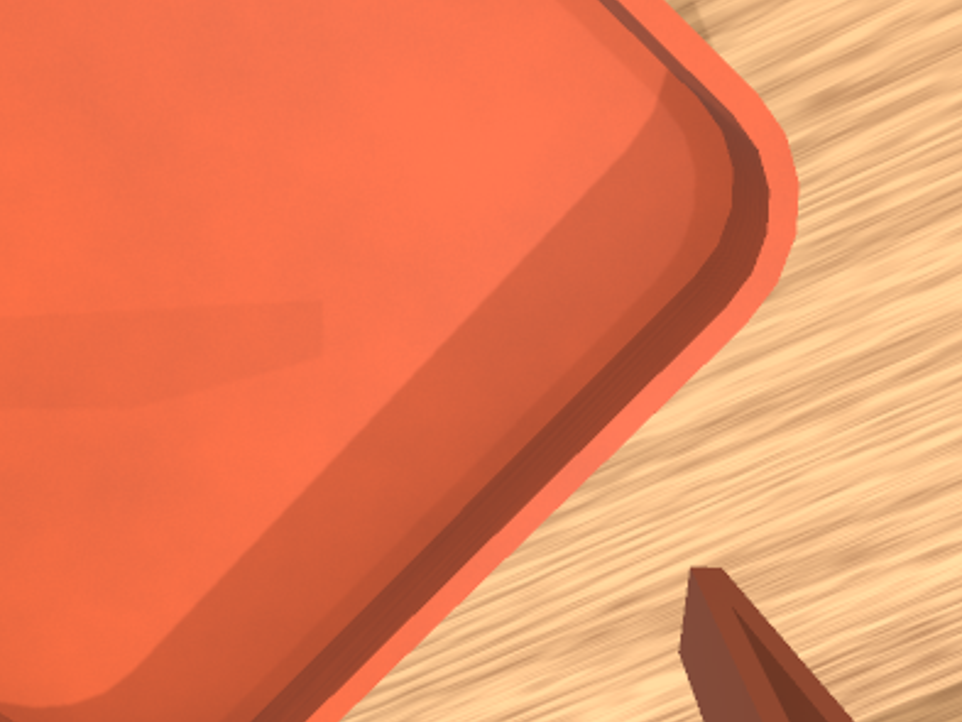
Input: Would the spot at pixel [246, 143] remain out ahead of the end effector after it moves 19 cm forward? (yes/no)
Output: no
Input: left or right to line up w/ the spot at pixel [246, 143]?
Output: left
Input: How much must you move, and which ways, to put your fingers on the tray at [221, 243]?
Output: left 3.2 cm, then up 1.4 cm, then forward 10.9 cm
